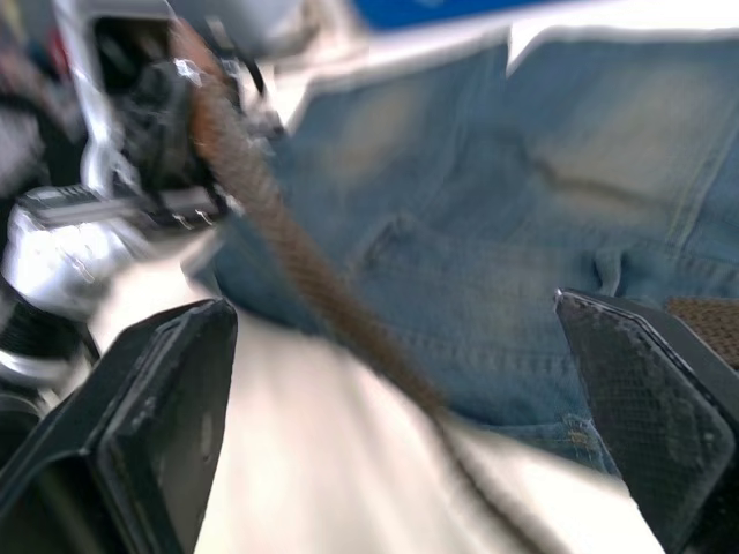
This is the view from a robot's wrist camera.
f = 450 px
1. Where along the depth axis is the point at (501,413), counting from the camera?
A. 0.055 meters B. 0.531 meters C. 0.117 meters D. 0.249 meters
D
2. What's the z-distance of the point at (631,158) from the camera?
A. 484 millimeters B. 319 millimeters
B
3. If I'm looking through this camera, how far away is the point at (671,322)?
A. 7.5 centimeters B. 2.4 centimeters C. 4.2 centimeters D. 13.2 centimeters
A
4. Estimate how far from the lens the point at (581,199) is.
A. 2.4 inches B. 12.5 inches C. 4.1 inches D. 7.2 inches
B
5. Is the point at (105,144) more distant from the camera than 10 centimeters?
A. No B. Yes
B
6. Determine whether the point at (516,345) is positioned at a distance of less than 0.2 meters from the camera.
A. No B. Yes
A
